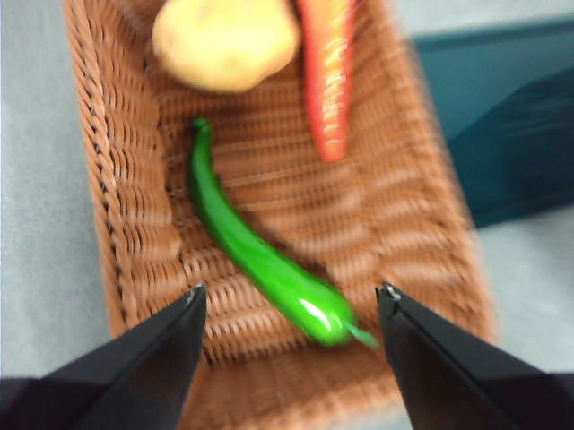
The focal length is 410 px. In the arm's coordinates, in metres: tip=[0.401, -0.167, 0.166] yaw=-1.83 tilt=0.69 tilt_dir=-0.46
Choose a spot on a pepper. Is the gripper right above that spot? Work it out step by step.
Pepper: at (303, 296)
Spot straight below the gripper: (259, 321)
Error right in the picture ≈ 0.022 m
Error up in the picture ≈ 0.012 m
Picture right, in the arm's axes = (cos(yaw), sin(yaw)) = (cos(-1.83), sin(-1.83)) = (-0.256, -0.967)
Picture up, in the arm's axes = (-sin(yaw), cos(yaw)) = (0.967, -0.256)
Move = error right × picture right + error up × picture up = 0.022 × (-0.256, -0.967) + 0.012 × (0.967, -0.256) = (0.006, -0.024) m
New position = tip + move = (0.401, -0.167) + (0.006, -0.024) = (0.407, -0.191) m
Length of the move = √(0.006² + (-0.024)²) = 0.025 m
Lined up (within 0.02 m)? 0.025 ≥ 0.02, so no
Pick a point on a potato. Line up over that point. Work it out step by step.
Potato: at (218, 45)
Spot straight below the gripper: (259, 321)
Error right in the picture ≈ -0.033 m
Error up in the picture ≈ 0.156 m
Picture right, in the arm's axes = (cos(yaw), sin(yaw)) = (cos(-1.83), sin(-1.83)) = (-0.256, -0.967)
Picture up, in the arm's axes = (-sin(yaw), cos(yaw)) = (0.967, -0.256)
Move = error right × picture right + error up × picture up = -0.033 × (-0.256, -0.967) + 0.156 × (0.967, -0.256) = (0.159, -0.008) m
New position = tip + move = (0.401, -0.167) + (0.159, -0.008) = (0.560, -0.175) m
Length of the move = √(0.159² + (-0.008)²) = 0.159 m
Lined up before moving (within 0.02 m)? 0.159 ≥ 0.02, so no
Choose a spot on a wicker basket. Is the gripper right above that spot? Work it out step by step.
Wicker basket: at (368, 219)
Spot straight below the gripper: (259, 321)
Error right in the picture ≈ 0.073 m
Error up in the picture ≈ 0.069 m
Picture right, in the arm's axes = (cos(yaw), sin(yaw)) = (cos(-1.83), sin(-1.83)) = (-0.256, -0.967)
Picture up, in the arm's axes = (-sin(yaw), cos(yaw)) = (0.967, -0.256)
Move = error right × picture right + error up × picture up = 0.073 × (-0.256, -0.967) + 0.069 × (0.967, -0.256) = (0.048, -0.088) m
New position = tip + move = (0.401, -0.167) + (0.048, -0.088) = (0.449, -0.255) m
Length of the move = √(0.048² + (-0.088)²) = 0.100 m
Lined up (within 0.02 m)? 0.100 ≥ 0.02, so no
